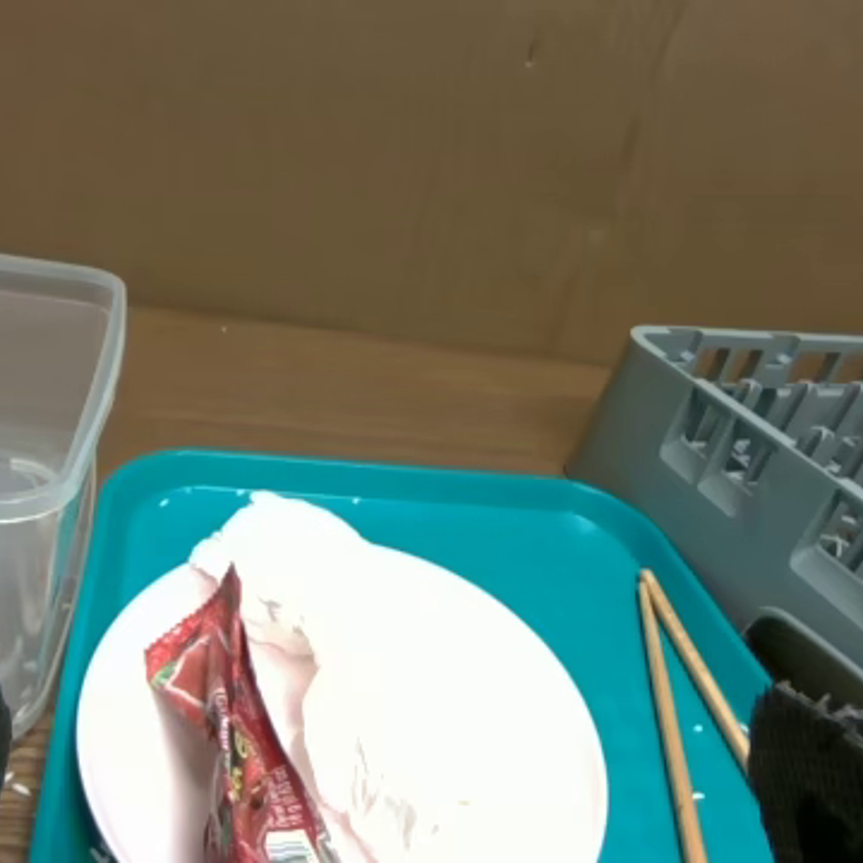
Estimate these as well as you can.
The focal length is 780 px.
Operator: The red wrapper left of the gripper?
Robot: Yes
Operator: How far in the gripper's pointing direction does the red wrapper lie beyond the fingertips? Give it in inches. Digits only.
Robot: 3.1
